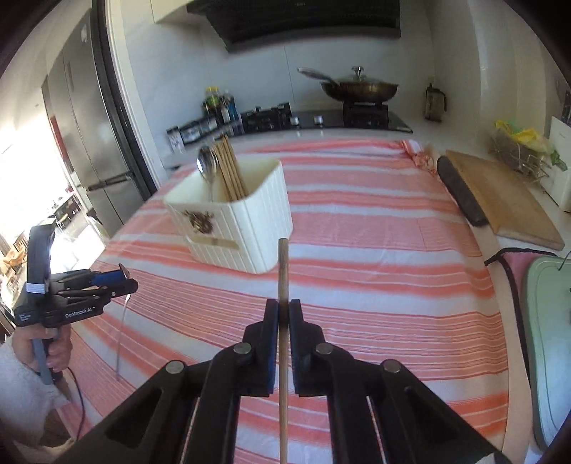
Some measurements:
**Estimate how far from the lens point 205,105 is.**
about 0.990 m

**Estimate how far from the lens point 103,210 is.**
about 1.206 m

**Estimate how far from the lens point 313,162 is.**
about 0.578 m

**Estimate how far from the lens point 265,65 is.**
about 0.900 m

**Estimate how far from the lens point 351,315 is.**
about 0.251 m

